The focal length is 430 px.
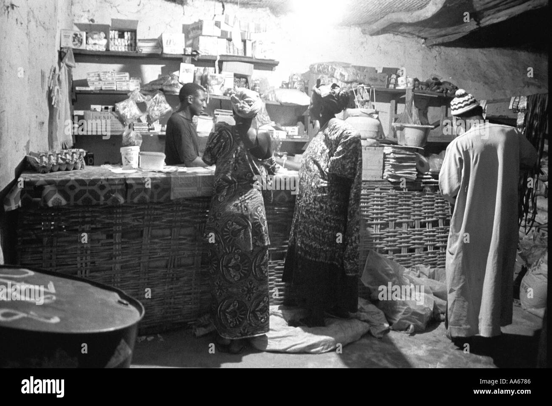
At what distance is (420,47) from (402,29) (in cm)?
54

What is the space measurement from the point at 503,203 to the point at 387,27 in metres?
4.25

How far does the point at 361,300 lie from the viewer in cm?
375

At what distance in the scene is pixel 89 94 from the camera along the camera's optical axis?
5.32m

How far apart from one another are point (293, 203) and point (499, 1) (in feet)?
12.5

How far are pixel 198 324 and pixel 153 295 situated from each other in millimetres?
405

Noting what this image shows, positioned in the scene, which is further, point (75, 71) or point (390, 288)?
point (75, 71)

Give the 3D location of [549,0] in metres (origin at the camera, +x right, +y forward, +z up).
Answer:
(1.40, 2.18, 1.04)

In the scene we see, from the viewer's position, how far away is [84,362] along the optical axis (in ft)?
4.29

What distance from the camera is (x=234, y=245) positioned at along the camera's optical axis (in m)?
2.88

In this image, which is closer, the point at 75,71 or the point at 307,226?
the point at 307,226

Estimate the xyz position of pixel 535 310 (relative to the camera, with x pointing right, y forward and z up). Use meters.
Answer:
(2.46, 4.04, -1.02)

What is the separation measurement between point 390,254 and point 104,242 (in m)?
2.58

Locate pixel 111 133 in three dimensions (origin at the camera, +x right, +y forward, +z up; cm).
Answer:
(-197, 507, 83)

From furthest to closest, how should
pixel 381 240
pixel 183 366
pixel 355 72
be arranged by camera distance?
1. pixel 355 72
2. pixel 381 240
3. pixel 183 366

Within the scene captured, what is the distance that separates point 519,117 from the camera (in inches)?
171

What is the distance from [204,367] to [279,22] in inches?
198

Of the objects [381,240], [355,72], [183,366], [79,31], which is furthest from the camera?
[355,72]

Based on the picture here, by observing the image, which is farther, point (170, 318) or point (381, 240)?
point (381, 240)

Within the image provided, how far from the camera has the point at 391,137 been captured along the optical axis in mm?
6102

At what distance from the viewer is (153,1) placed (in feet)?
18.2

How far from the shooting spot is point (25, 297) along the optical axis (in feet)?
4.74

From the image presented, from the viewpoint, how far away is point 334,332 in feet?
10.4
